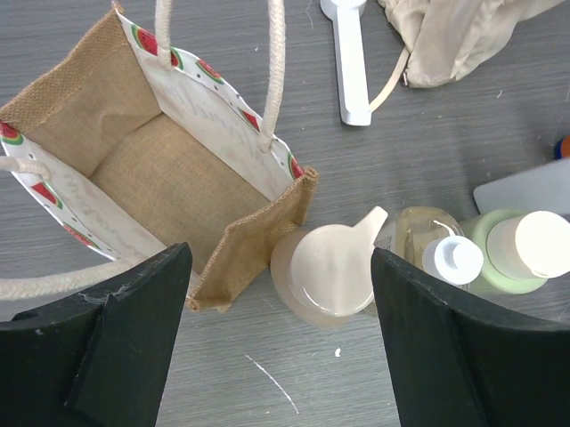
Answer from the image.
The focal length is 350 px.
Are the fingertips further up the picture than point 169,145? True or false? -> False.
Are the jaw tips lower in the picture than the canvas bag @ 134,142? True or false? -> True.
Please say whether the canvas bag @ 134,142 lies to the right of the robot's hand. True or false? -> False.
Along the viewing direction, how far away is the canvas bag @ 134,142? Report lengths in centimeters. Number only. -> 40.4
